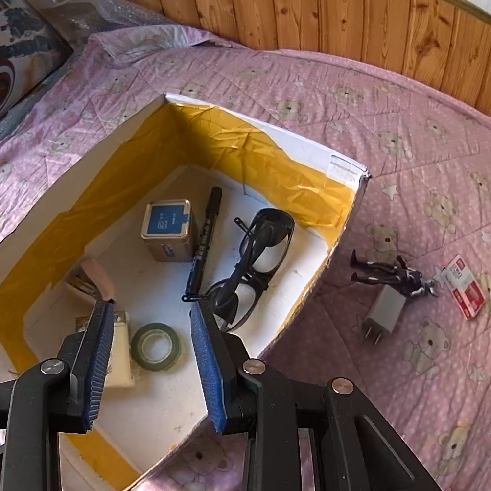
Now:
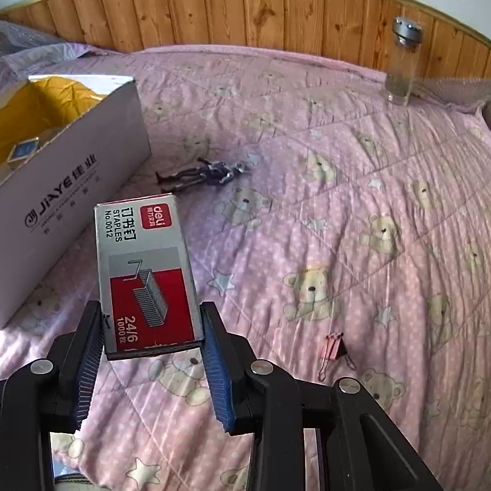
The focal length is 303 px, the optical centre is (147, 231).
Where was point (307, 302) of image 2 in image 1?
[446, 459]
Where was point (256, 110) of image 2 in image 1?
[435, 189]
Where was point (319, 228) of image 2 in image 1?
[476, 379]
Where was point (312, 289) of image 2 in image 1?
[454, 447]
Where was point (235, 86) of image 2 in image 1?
[406, 141]
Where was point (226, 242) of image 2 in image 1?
[408, 398]
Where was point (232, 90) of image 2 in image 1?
[405, 147]
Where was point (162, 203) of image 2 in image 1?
moved
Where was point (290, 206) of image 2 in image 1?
[462, 350]
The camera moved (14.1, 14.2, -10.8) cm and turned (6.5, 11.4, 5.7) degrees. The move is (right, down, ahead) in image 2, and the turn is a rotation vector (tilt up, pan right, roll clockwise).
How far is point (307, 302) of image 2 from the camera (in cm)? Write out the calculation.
Match in image 1: (446, 459)
Lens distortion: too large to triangulate
Depth by eye: about 24.8 cm
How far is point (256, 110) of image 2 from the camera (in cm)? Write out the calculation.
Match in image 1: (435, 189)
Lens distortion: too large to triangulate
Depth by eye: about 44.6 cm
